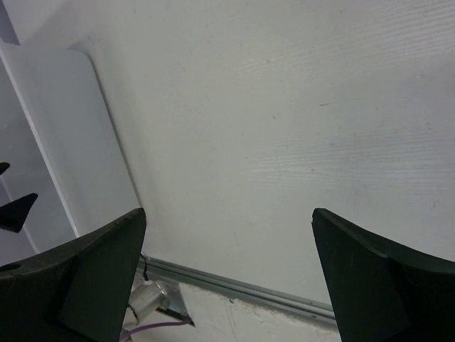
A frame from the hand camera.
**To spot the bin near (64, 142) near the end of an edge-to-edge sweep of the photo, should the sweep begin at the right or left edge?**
Right

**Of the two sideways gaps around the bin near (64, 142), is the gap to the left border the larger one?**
No

